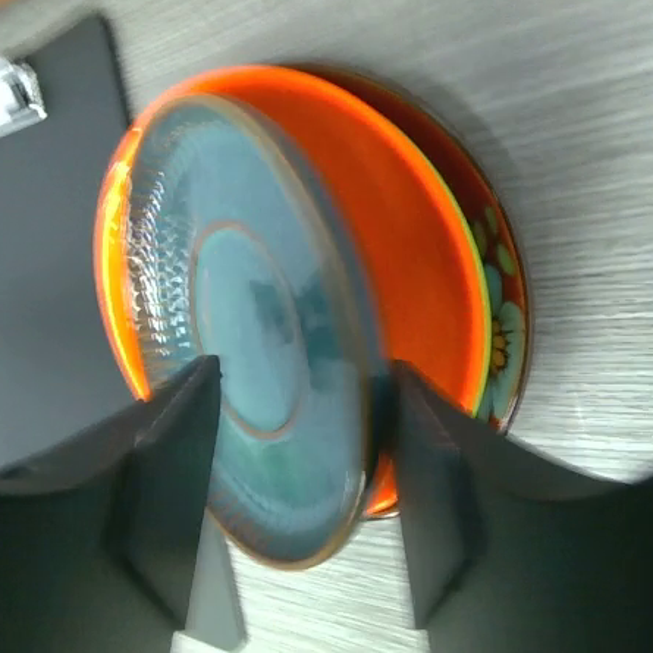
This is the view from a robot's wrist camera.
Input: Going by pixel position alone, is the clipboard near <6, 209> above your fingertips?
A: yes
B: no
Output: A
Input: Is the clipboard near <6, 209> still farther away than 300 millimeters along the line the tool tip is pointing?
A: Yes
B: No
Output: B
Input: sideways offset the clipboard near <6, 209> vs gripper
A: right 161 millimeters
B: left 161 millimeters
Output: B
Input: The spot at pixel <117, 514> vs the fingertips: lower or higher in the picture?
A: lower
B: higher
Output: A
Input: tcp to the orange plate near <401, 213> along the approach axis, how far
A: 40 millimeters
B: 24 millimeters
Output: B
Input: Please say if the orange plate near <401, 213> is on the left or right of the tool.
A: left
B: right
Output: B
